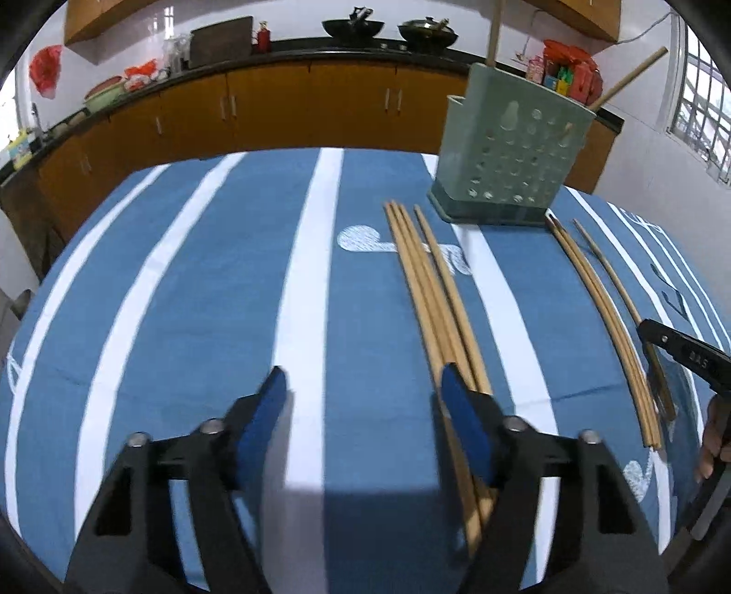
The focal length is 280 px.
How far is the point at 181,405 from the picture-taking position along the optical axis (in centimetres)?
11.9

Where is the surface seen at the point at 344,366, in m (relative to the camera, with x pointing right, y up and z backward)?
(-0.010, -0.037, -0.145)

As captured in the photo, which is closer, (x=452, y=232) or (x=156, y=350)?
(x=156, y=350)

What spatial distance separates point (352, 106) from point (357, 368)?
128.0 centimetres

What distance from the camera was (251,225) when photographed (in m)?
0.217

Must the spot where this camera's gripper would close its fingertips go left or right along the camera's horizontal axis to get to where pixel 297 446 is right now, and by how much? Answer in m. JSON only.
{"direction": "left", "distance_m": 0.031}

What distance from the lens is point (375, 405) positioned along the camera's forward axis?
0.431 ft

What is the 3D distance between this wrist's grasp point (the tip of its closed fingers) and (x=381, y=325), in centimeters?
3.8

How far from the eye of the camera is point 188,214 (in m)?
0.225

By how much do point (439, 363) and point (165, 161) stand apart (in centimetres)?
162.3

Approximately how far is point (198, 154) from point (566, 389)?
5.169 ft

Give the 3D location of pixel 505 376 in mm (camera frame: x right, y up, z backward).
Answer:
(82, -46, -145)

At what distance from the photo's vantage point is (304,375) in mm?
139

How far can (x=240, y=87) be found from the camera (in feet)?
2.957

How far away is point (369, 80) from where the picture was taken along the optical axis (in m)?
0.965

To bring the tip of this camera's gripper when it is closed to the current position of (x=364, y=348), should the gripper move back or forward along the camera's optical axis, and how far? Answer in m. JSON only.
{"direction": "forward", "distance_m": 0.022}

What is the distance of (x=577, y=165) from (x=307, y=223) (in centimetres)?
191.3

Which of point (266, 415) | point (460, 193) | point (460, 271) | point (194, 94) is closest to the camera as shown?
point (266, 415)

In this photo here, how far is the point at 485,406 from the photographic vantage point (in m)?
0.084

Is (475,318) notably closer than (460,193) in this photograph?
Yes

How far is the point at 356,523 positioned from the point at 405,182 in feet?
0.960

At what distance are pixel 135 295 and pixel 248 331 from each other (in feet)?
0.349

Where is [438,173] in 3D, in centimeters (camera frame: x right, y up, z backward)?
(6.9, 11.4, -24.0)

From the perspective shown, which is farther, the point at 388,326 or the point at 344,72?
the point at 344,72

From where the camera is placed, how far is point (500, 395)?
137 mm

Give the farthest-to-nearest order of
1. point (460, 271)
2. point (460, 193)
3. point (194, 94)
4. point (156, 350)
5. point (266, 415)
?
point (194, 94)
point (460, 193)
point (460, 271)
point (156, 350)
point (266, 415)

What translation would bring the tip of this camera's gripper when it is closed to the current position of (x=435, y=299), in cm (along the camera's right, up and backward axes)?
(4.5, 3.3, -4.3)
